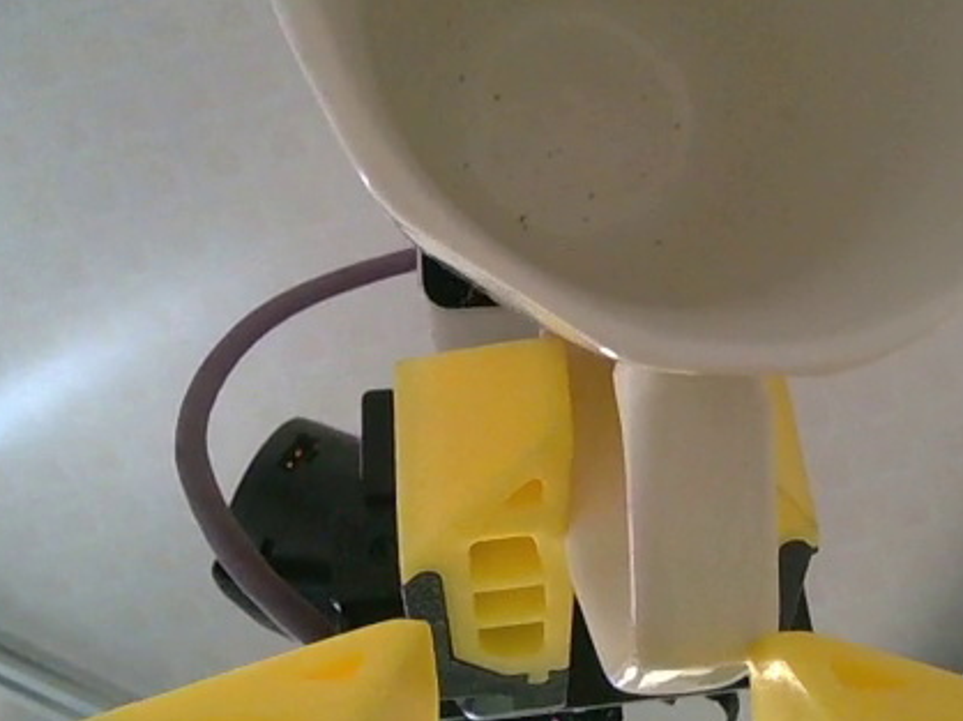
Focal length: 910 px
A scanner reads this picture one horizontal line at a time, beginning with the top line. Which of the white mug or the handle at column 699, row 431 does it reach first?

The white mug.

If this image were split down the middle into two tiles, which tile would hold the handle, right or left?

Right.

A rangefinder aimed at the handle accidentally measured the white mug instead. Is the resulting reading for the handle too low or too high?

Too high.

